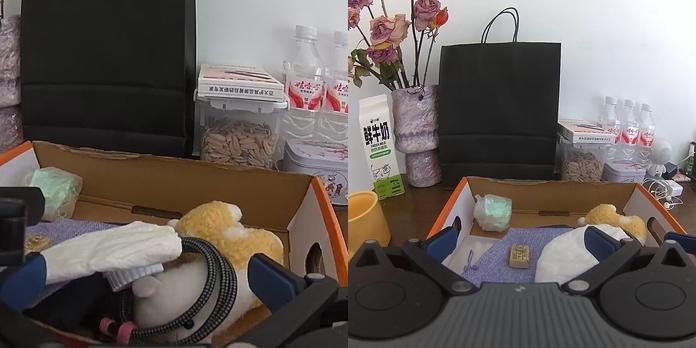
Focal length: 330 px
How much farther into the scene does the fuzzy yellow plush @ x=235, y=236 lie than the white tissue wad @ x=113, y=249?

That's about 4.6 cm.

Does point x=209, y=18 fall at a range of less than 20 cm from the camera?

nope

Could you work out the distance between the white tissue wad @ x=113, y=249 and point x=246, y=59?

approx 39.8 cm

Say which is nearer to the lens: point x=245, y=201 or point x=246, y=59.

Point x=245, y=201, by the look of it.

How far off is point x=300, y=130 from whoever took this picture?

It's 45.4 cm away.

